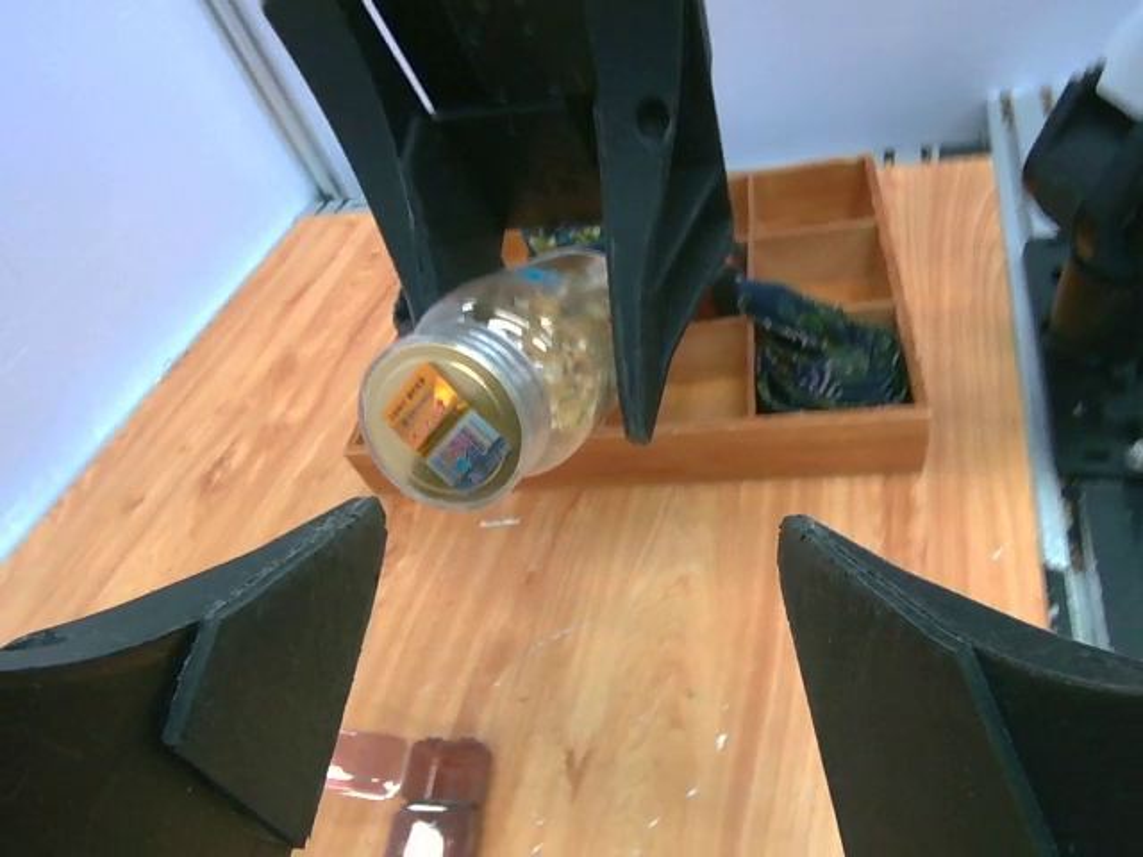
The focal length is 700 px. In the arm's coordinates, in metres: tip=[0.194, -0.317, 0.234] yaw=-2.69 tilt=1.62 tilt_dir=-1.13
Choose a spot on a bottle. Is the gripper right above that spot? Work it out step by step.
Bottle: pixel (483, 400)
Where the gripper would land: (725, 810)
Error right in the image ~ -0.012 m
Error up in the image ~ 0.014 m
Image right, in the arm's axes = (cos(yaw), sin(yaw)) = (cos(-2.69), sin(-2.69)) = (-0.900, -0.436)
Image up, in the arm's axes = (-sin(yaw), cos(yaw)) = (0.436, -0.900)
Move = error right * image right + error up * image up = -0.012 * (-0.900, -0.436) + 0.014 * (0.436, -0.900) = (0.017, -0.007) m
New position = tip + move = (0.194, -0.317) + (0.017, -0.007) = (0.211, -0.324) m
Length of the move = sqrt(0.017**2 + (-0.007)**2) = 0.018 m
Lined up (within 0.02 m)? 0.018 < 0.02, so yes
